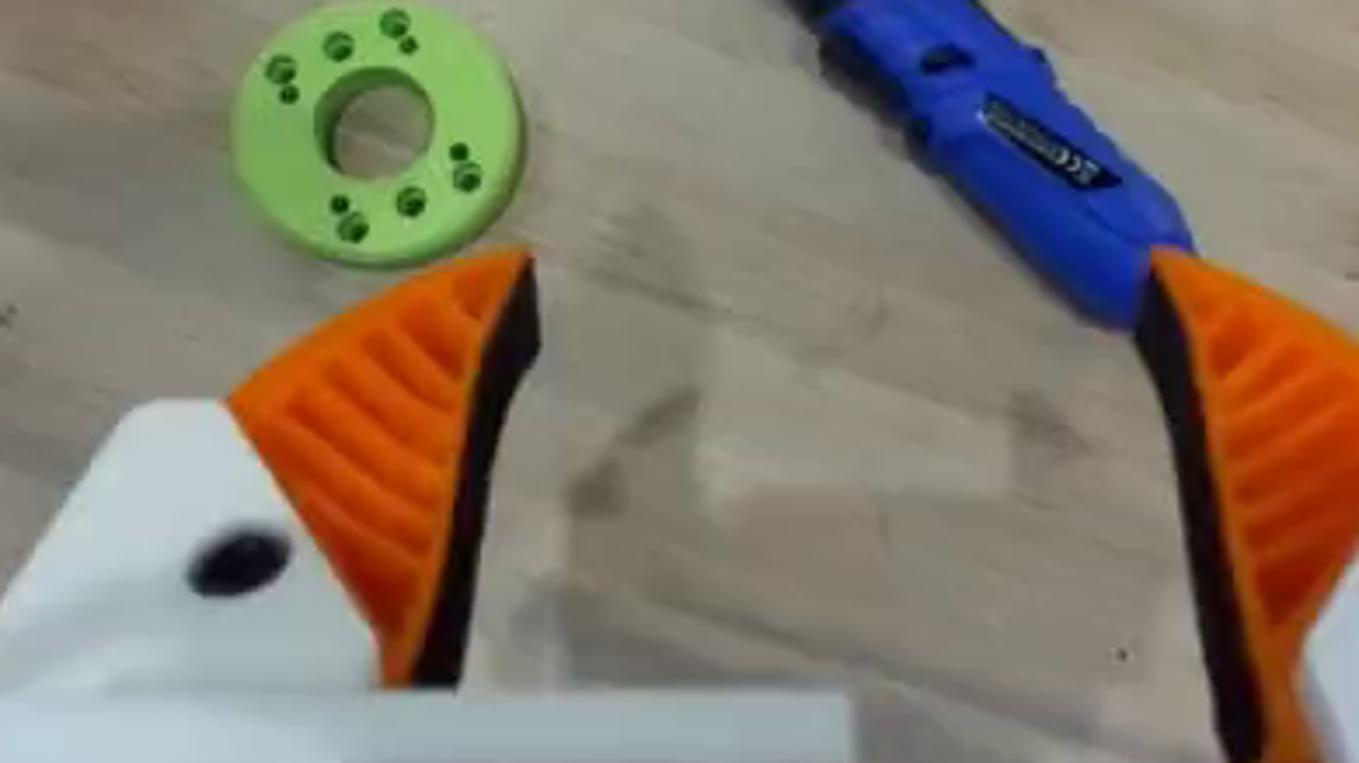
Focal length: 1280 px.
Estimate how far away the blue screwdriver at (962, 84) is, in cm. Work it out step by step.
Real size ≈ 4.8 cm
Edges: (910, 140), (1011, 34)
Size in the image = √((1011 - 910)² + (140 - 34)²) = 146 px
Distance from the camera = focal length × real size / size in the image = 1280 × 4.8 / 146 = 42.1 cm
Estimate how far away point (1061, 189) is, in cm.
40.6
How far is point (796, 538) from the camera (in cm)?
41.6
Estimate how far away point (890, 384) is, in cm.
43.0
